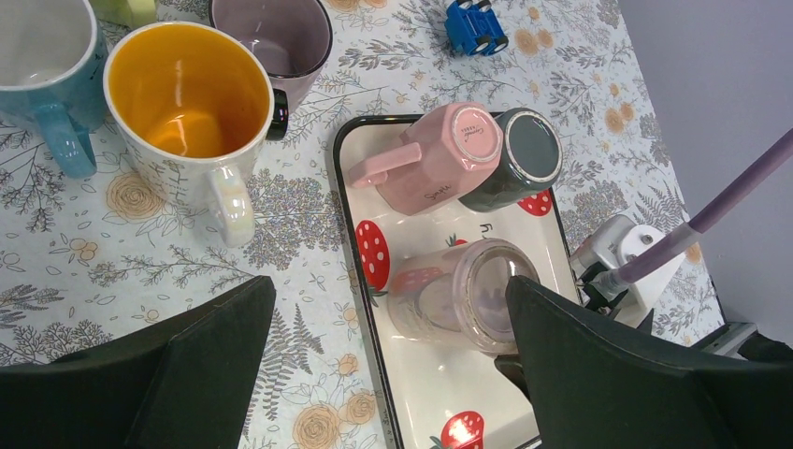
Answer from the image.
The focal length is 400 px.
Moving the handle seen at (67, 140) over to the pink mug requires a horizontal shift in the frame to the right.
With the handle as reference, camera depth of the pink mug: farther.
